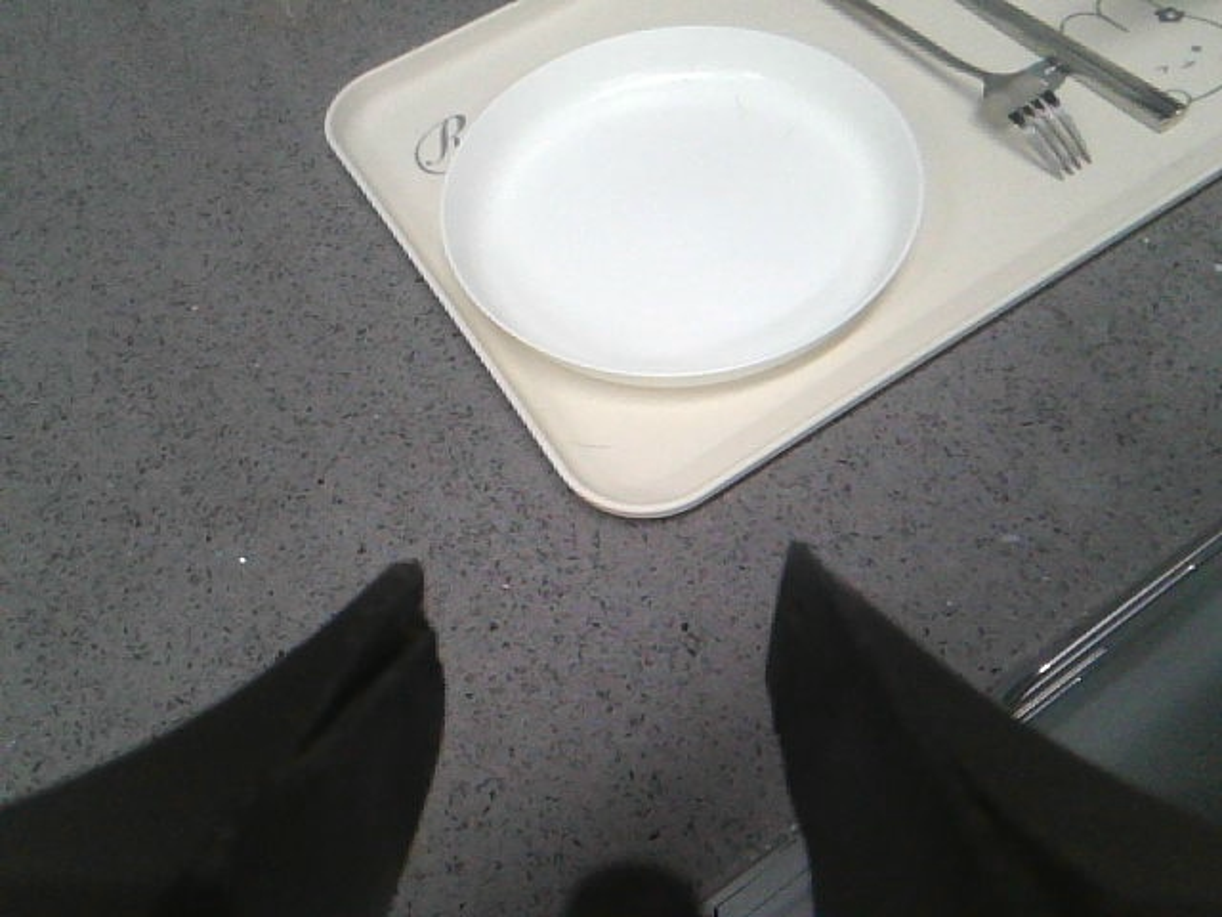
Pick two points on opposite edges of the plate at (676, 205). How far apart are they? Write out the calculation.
Physical span ≈ 18.3 cm
Edges: (442, 206), (921, 206)
Span in the image = 921 − 442 = 479 px
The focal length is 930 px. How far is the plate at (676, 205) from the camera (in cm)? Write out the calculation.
Depth = focal length × physical span ÷ span in the image = 930 × 18.3 ÷ 479 = 35.5 cm
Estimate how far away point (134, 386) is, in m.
0.363
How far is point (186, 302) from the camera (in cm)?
38.4
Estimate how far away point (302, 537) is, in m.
0.319
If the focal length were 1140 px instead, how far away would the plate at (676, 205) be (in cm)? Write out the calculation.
Depth = focal length × physical span ÷ span in the image = 1140 × 18.3 ÷ 479 = 43.6 cm
